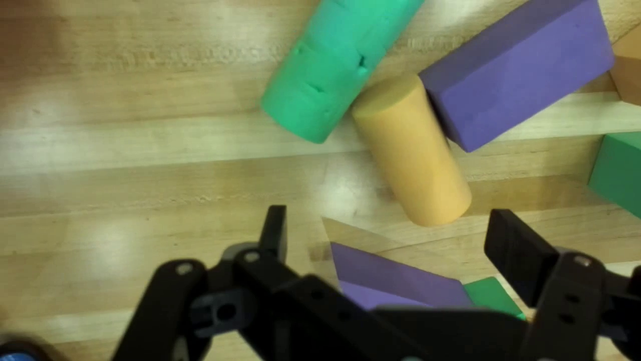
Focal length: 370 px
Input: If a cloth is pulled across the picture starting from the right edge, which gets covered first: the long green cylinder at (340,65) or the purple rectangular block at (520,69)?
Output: the purple rectangular block
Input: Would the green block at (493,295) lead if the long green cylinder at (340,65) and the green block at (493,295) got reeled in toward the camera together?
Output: no
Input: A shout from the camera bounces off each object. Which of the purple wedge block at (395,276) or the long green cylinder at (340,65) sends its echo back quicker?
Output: the long green cylinder
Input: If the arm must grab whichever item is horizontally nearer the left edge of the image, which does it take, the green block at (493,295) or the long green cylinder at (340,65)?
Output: the long green cylinder
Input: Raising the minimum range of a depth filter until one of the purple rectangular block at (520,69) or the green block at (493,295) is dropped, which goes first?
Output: the purple rectangular block
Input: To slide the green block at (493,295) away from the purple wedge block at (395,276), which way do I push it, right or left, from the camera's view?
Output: right
